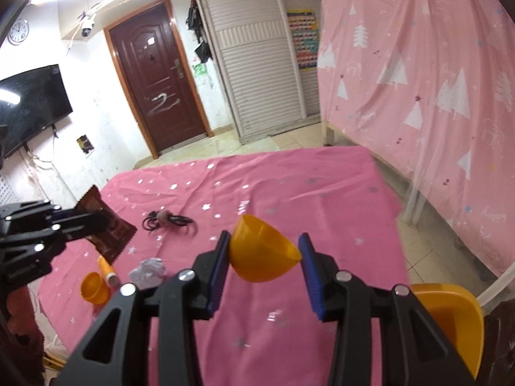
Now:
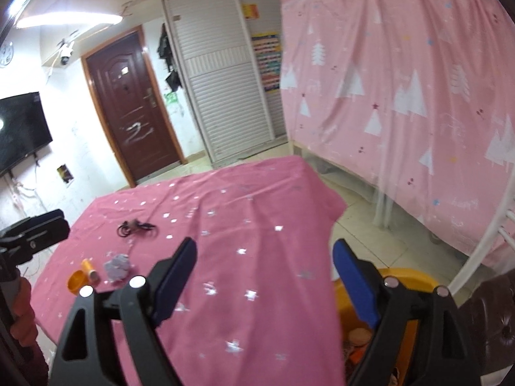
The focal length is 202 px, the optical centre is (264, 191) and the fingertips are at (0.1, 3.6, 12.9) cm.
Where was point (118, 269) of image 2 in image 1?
[151, 277]
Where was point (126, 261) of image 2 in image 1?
[161, 266]
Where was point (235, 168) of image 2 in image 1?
[291, 153]
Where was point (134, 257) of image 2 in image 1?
[167, 261]
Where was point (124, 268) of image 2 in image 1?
[158, 275]
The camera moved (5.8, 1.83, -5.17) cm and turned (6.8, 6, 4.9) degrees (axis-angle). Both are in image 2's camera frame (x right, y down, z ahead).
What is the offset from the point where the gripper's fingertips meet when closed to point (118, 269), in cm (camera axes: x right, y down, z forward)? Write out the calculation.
Match in image 1: (151, 277)
Lens distortion: large, but it mostly cancels out here
With the camera's turn undone = (151, 277) rotated by (-6.8, -6, -4.9) degrees = (123, 326)
Shift in y = 326 - 269 = 57 px
Pixels from centre = 326 - 191 = 135 px
Depth = (focal length * move down - pixels from centre * move ahead) / shift = (202 * 1.83 - 135 * (-5.17)) / 57 = (369.66 - (-697.95)) / 57 = 1067.61 / 57 = 18.7 cm
Right of the camera ≈ -18.3 cm
Down from the camera ≈ 9.7 cm
Offset = (right, down, depth) - fingertips = (-18.3, 9.7, 18.7) - (0.1, 3.6, 12.9) = (-18.4, 6.1, 5.8) cm
Would closing now pinch that exact spot? no
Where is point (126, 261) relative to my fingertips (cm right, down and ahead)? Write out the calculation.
Match in image 1: (161, 266)
Lens distortion: large, but it mostly cancels out here
With the camera's turn undone = (161, 266) rotated by (-6.8, -6, -4.9) degrees = (134, 311)
Shift in y = 311 - 261 = 50 px
Pixels from centre = 311 - 191 = 120 px
Depth = (focal length * move down - pixels from centre * move ahead) / shift = (202 * 1.83 - 120 * (-5.17)) / 50 = (369.66 - (-620.4)) / 50 = 990.06 / 50 = 19.8 cm
Right of the camera ≈ -17.4 cm
Down from the camera ≈ 8.8 cm
Offset = (right, down, depth) - fingertips = (-17.4, 8.8, 19.8) - (0.1, 3.6, 12.9) = (-17.5, 5.2, 6.9) cm
Would closing now pinch that exact spot? no
